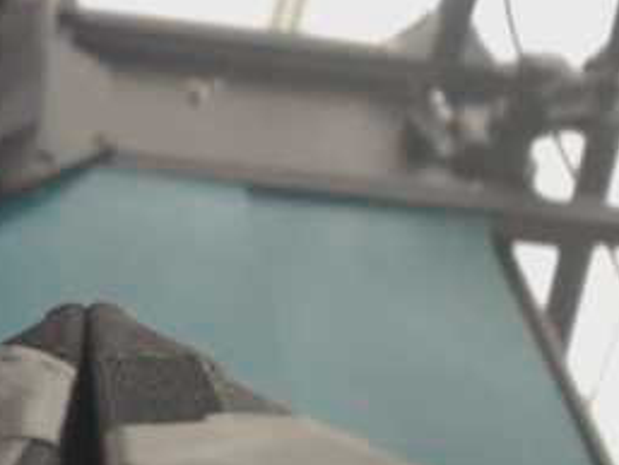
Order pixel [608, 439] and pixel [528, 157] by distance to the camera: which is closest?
Closer: pixel [608, 439]
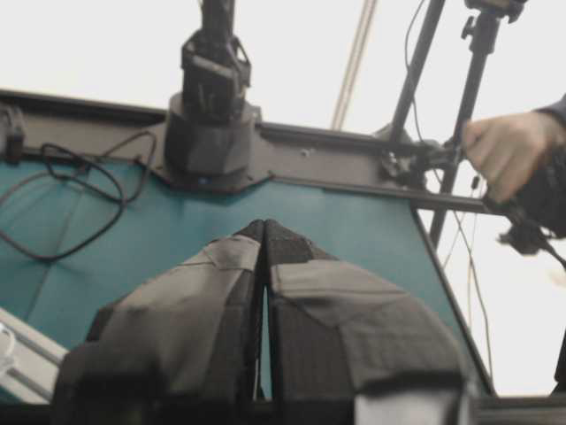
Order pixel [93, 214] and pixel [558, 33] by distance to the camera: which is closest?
Closer: pixel [93, 214]
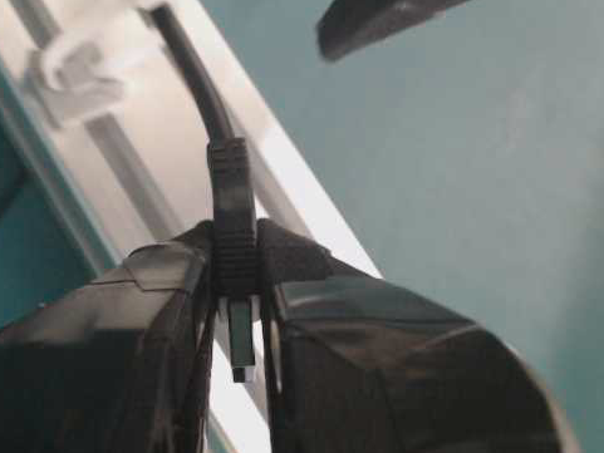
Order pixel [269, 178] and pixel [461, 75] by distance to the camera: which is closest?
Closer: pixel [269, 178]
